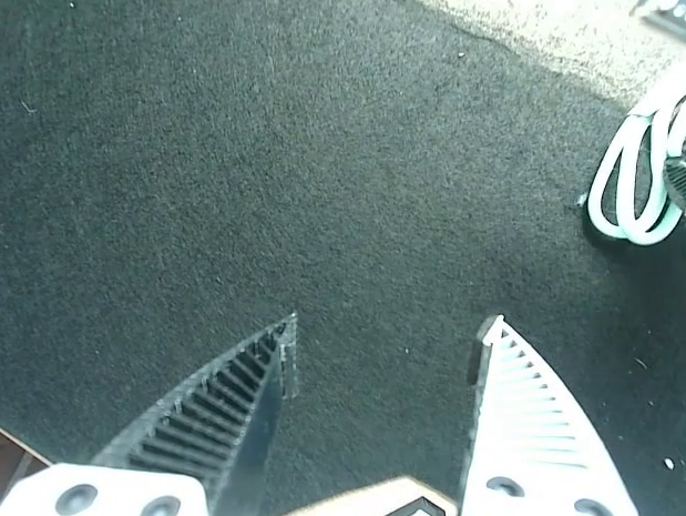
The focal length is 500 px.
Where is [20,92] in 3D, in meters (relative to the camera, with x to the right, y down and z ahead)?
(-0.160, -0.082, 0.246)

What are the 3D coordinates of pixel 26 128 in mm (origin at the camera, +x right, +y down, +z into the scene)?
(-157, -64, 246)

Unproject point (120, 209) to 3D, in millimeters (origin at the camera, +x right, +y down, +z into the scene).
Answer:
(-108, -24, 242)

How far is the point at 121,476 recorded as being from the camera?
0.237 feet

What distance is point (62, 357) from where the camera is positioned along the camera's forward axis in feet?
0.81

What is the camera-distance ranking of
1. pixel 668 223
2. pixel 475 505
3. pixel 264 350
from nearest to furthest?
pixel 475 505
pixel 264 350
pixel 668 223

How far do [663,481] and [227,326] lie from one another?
0.20 metres

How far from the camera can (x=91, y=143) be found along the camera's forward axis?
0.798 feet

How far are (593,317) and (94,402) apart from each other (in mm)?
235

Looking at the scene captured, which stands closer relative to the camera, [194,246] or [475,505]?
[475,505]

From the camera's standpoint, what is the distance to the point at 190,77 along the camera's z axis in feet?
0.79

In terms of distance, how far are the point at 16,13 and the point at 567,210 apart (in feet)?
0.92

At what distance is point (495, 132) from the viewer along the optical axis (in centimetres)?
22.7

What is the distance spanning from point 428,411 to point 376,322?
0.150ft

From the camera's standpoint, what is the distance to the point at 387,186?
231mm

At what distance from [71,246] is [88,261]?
0.01 m

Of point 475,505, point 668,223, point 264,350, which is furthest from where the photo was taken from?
point 668,223

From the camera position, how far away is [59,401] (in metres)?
0.25

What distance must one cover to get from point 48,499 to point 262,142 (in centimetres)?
18.9

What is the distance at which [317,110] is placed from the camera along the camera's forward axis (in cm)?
23.4

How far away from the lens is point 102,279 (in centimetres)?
24.2

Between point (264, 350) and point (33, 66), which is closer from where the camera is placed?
point (264, 350)
